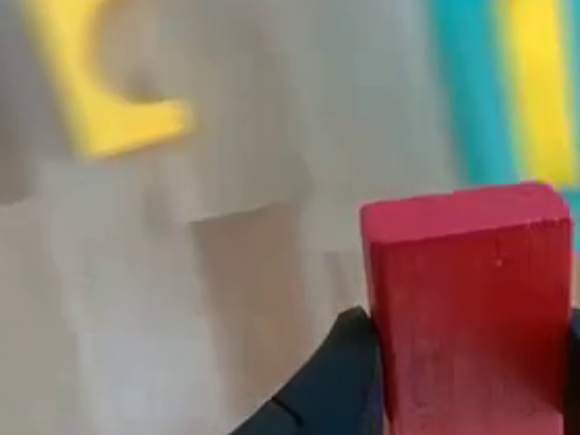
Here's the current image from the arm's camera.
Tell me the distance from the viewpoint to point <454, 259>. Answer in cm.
8.2 cm.
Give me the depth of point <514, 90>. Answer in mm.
239 mm.
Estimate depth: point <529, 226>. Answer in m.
0.080 m.
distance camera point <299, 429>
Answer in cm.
6.9 cm.
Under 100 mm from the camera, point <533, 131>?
Nope.
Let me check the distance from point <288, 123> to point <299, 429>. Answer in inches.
7.2 in.
